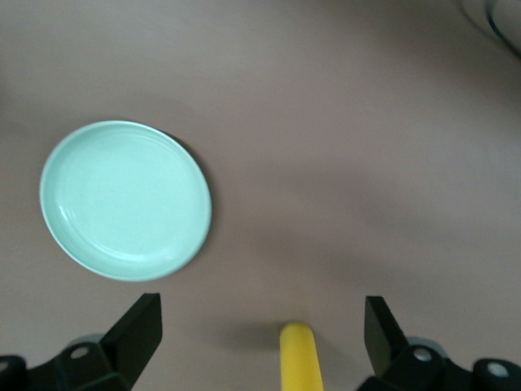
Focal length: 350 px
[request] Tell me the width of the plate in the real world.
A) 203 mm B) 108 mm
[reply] A
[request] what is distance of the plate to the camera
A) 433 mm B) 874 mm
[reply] A
